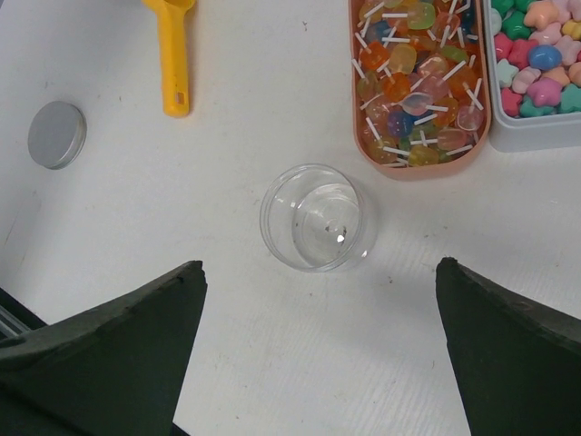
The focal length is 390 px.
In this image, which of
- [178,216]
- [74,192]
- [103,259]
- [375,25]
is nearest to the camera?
[375,25]

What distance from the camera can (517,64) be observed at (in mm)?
292

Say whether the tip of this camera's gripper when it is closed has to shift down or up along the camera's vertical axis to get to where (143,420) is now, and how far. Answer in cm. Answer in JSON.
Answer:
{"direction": "down", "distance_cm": 3.3}

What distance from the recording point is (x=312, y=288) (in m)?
0.35

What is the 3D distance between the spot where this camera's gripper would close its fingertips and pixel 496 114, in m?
0.19

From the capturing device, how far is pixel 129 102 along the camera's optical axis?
1.552ft

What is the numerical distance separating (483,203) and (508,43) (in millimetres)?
128

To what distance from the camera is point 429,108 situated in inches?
11.24

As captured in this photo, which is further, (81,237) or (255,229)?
(81,237)

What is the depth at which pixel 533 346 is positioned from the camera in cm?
7.6

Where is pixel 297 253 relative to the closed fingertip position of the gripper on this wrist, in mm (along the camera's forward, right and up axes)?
(211, -4, -14)

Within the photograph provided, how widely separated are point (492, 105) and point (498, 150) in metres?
0.05

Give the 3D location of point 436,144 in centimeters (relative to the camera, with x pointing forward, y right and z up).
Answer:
(29.5, 11.3, 5.6)

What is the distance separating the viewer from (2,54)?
58.6cm

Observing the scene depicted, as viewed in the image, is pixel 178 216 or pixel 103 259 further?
pixel 103 259

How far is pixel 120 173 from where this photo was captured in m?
0.46

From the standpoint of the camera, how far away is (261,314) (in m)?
0.36

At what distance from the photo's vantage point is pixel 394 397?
1.008 ft

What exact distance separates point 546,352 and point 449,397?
258mm

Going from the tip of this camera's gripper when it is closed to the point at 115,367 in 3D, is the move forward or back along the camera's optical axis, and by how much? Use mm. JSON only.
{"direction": "back", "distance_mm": 59}

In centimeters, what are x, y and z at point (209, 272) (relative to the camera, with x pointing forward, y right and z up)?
(39.5, -7.9, -5.4)

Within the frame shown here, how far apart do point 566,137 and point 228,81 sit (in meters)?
0.32

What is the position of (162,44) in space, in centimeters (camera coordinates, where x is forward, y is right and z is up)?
(42.6, -13.5, 18.4)

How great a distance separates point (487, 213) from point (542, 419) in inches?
10.04

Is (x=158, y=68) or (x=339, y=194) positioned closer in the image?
(x=339, y=194)

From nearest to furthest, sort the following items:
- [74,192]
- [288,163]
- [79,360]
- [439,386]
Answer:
[79,360] < [439,386] < [288,163] < [74,192]

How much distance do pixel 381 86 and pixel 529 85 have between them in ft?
0.36
